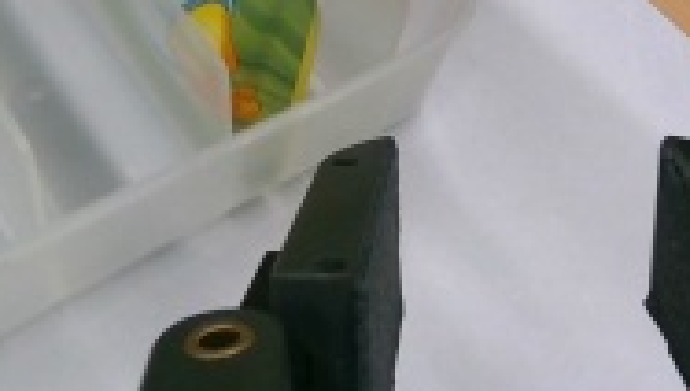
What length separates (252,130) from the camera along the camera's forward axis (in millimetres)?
192

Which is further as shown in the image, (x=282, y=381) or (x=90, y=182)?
(x=90, y=182)

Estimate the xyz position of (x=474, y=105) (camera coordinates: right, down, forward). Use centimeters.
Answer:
(4.6, -3.2, 27.7)

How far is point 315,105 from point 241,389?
141mm

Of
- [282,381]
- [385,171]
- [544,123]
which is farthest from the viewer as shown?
[544,123]

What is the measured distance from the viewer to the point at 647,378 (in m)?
0.230

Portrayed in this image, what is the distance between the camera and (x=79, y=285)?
0.208m

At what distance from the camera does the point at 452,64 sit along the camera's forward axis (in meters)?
0.286

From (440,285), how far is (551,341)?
0.036m

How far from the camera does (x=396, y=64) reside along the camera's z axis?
8.39 inches

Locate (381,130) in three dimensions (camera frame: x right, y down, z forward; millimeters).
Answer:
(13, -21, 260)

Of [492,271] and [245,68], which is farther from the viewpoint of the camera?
[492,271]

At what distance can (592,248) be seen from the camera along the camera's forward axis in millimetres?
252

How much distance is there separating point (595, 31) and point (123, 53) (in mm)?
177

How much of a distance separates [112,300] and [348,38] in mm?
99

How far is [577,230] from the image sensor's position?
0.836 feet

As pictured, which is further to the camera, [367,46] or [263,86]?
[367,46]

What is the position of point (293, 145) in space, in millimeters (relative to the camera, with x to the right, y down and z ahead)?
(-13, -13, 214)

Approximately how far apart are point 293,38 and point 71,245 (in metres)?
0.065

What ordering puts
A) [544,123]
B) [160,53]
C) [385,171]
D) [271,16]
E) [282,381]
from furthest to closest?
[544,123] → [160,53] → [271,16] → [385,171] → [282,381]

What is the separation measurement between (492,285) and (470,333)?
18mm

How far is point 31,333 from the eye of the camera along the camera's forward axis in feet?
0.702

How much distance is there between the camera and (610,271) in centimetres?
24.8
